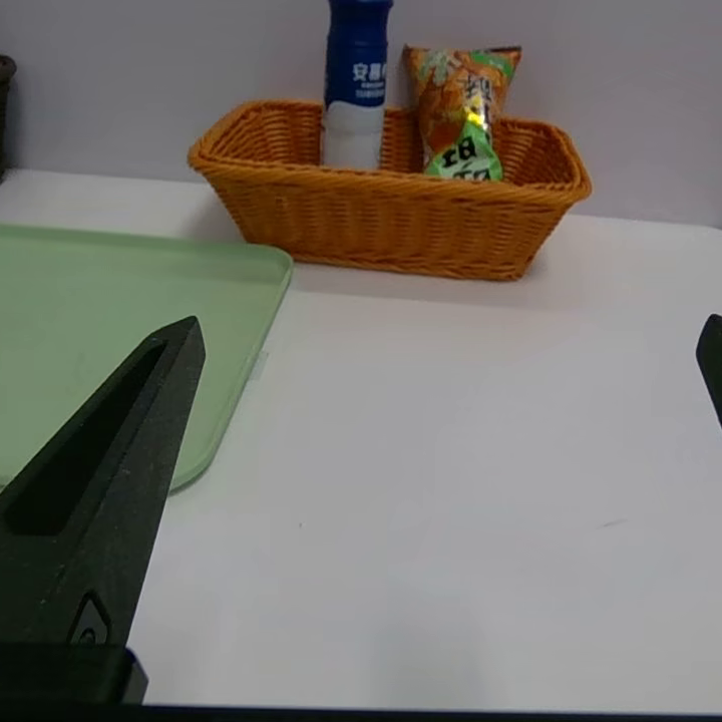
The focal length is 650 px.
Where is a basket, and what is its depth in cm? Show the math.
Position in the image: (393, 219)
Opposite edges: (203, 174), (571, 205)
Size in the image = √((571 − 203)² + (205 − 174)²) = 369 px
Actual size ≈ 25.2 cm
Depth = focal length × actual size / size in the image = 650 × 25.2 / 369 = 44.4 cm
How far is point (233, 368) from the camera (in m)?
0.396
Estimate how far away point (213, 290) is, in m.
0.474
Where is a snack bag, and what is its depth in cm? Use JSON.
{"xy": [460, 78], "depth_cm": 51.9}
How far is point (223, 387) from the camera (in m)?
0.380
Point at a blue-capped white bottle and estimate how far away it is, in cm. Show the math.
Position in the image: (349, 148)
Opposite edges: (325, 81), (385, 85)
Size in the image = √((385 − 325)² + (85 − 81)²) = 60 px
Actual size ≈ 4.4 cm
Depth = focal length × actual size / size in the image = 650 × 4.4 / 60 = 47.7 cm
